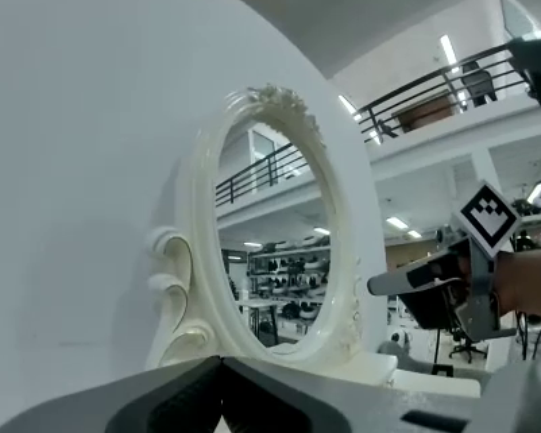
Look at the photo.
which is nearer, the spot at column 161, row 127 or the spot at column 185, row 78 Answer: spot at column 161, row 127
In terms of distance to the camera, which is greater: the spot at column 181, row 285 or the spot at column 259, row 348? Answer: spot at column 259, row 348
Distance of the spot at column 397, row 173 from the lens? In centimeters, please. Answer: 309.2
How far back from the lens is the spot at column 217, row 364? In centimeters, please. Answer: 8.1
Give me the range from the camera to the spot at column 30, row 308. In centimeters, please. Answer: 13.4
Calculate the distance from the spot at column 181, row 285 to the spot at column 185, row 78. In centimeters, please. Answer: 46.0
